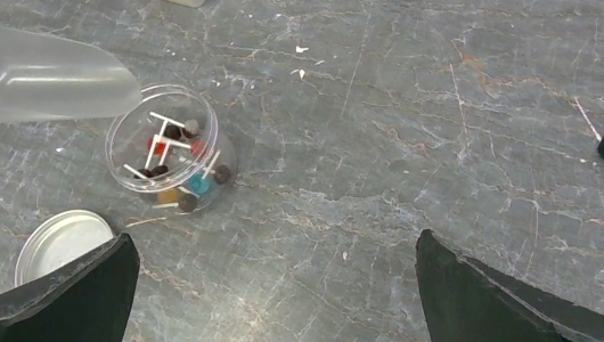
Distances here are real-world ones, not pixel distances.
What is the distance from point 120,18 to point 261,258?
0.292m

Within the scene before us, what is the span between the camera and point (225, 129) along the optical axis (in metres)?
0.398

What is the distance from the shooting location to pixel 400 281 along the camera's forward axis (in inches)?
12.60

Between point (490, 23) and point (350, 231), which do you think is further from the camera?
point (490, 23)

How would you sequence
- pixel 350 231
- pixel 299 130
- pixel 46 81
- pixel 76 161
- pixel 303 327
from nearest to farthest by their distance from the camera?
pixel 46 81 → pixel 303 327 → pixel 350 231 → pixel 299 130 → pixel 76 161

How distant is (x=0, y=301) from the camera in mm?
91

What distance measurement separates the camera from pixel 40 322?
8.7cm

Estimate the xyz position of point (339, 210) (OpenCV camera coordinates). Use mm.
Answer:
(26, 28, 350)

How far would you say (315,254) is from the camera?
1.110 ft

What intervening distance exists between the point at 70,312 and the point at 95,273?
0.015 meters

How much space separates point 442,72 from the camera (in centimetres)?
38.4

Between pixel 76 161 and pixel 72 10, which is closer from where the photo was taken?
pixel 76 161

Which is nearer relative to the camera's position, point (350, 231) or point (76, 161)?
point (350, 231)

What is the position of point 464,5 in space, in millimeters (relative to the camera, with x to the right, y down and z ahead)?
(130, -134, 408)

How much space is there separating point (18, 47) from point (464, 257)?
0.874ft

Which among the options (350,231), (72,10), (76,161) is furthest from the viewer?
(72,10)

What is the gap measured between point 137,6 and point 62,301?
445mm

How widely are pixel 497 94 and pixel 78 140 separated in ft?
1.129

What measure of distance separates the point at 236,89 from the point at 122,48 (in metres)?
0.132

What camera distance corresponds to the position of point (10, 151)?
43.3 centimetres

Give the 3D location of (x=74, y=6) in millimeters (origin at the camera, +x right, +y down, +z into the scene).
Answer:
(-234, -169, 501)

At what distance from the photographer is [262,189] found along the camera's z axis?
1.209 feet

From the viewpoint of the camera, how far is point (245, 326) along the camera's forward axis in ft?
1.066
